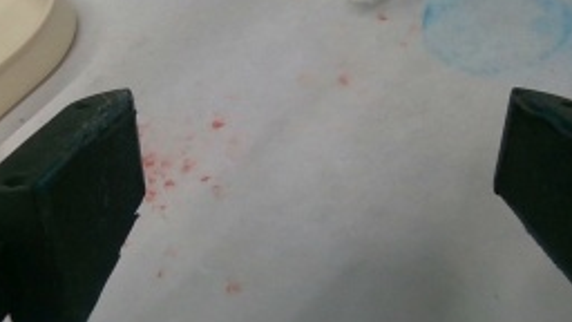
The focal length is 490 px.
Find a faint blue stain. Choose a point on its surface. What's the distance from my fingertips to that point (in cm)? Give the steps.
Where the fingertips would meet: pixel (316, 129), depth ≈ 10.8 cm
Faint blue stain: pixel (501, 23), depth ≈ 15.6 cm
Forward = object depth - fingertip depth = 15.6 - 10.8 = 4.8 cm
Right of the fingertips ≈ 6.2 cm
Down from the fingertips ≈ -3.6 cm
Total distance = √(forward² + right² + down²) = √(4.8² + 6.2² + (-3.6)²) = 8.6 cm
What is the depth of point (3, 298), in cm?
7.2
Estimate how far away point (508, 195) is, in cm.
9.9
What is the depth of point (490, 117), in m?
0.140
